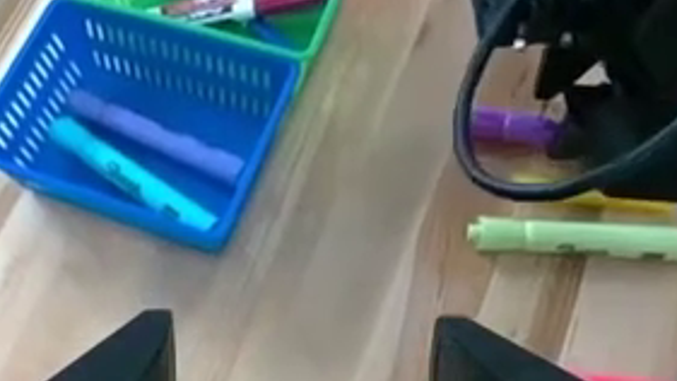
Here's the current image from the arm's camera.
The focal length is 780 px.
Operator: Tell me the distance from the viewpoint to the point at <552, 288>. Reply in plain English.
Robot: The point at <552, 288> lies at roughly 42.9 cm from the camera.
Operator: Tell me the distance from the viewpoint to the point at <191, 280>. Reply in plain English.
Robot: The point at <191, 280> lies at roughly 42.3 cm from the camera.
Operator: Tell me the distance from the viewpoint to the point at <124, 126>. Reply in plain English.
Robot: The point at <124, 126> lies at roughly 44.7 cm from the camera.
